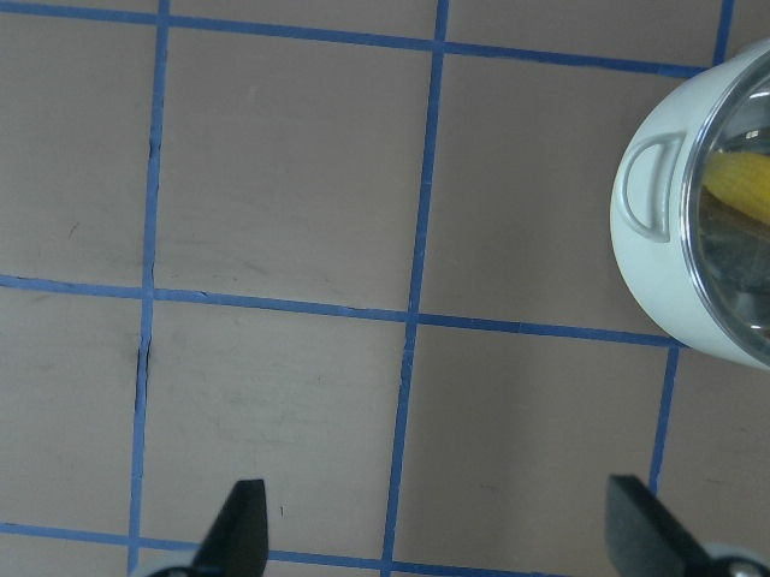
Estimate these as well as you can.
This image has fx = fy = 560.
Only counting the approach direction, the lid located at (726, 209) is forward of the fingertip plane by 29.6 cm.
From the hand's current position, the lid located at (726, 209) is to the right.
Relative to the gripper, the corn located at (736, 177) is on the right.
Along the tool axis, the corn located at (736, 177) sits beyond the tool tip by 25.5 cm.
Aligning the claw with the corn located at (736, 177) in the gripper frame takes 24.1 cm to the right and 11.3 cm up.
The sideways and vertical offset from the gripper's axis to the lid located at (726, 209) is 25.9 cm to the right and 9.2 cm up.
